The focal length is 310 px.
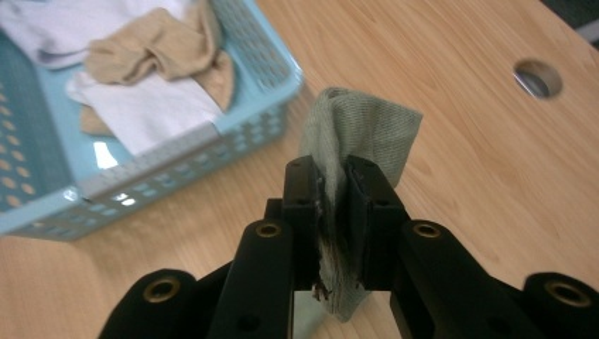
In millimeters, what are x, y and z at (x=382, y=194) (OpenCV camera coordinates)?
(21, 6, 79)

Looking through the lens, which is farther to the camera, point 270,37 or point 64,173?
point 64,173

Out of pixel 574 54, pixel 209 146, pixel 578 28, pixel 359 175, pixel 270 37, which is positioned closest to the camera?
pixel 359 175

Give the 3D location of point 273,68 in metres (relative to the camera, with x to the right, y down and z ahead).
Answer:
(-0.019, -0.074, 0.227)

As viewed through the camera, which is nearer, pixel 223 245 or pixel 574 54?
pixel 223 245

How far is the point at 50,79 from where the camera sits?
27.9 centimetres

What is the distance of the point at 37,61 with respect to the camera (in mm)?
267

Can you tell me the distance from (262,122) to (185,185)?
0.084 metres

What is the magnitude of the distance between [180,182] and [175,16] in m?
0.180

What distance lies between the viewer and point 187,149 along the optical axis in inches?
6.88

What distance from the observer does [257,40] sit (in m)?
0.229

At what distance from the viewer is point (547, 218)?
25.9cm

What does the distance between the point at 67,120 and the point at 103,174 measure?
0.147m

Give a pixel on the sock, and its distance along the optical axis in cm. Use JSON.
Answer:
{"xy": [360, 127], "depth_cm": 9.5}

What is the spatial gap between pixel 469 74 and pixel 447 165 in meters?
0.110

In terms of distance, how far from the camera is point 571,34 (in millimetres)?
341

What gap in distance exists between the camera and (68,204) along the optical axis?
0.160 m

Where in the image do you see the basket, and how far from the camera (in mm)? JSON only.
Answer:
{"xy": [177, 151], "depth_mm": 174}

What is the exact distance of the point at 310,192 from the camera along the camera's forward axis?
0.266ft
